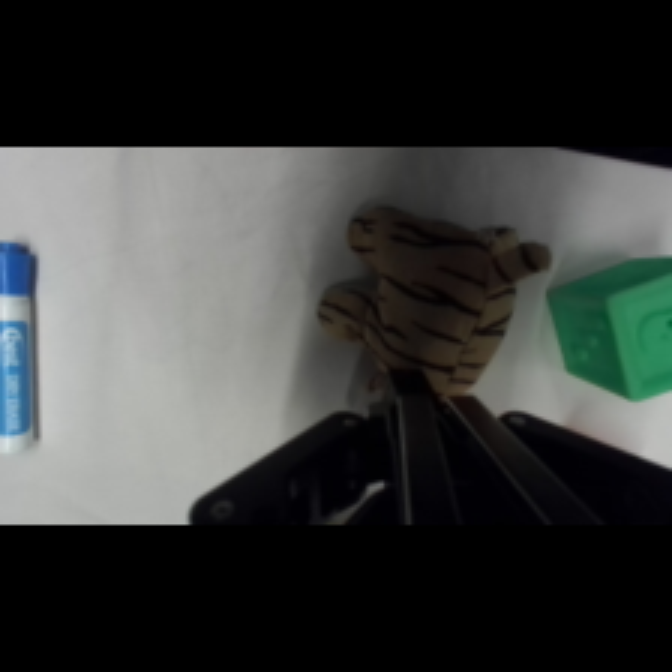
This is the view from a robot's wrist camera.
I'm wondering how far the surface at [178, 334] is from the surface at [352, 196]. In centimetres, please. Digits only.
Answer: 13.5
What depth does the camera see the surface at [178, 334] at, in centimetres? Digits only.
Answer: 22.5
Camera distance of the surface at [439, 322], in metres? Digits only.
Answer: 0.158
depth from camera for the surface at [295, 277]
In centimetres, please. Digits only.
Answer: 22.0
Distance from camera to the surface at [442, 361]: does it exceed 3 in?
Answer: Yes
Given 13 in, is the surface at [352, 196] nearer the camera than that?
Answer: Yes
